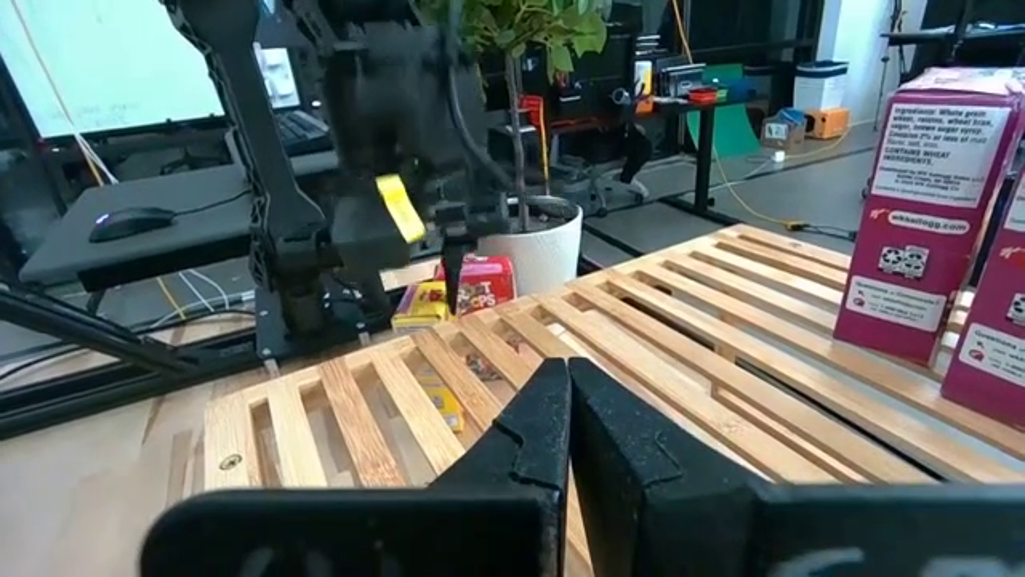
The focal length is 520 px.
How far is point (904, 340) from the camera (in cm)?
24.0
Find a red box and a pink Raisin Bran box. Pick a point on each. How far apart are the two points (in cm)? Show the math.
Red box: at (486, 281), depth ≈ 49.4 cm
Pink Raisin Bran box: at (952, 133), depth ≈ 20.0 cm
Offset across the image ≈ 20.8 cm
Depth offset = 49.4 - 20.0 = 29.4 cm
Total distance = sqrt(offset across the image^2 + depth offset^2) = sqrt(20.8^2 + 29.4^2) = 36.0 cm
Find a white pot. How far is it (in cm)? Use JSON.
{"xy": [542, 250], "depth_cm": 52.0}
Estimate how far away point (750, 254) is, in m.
0.380
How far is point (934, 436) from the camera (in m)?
0.204
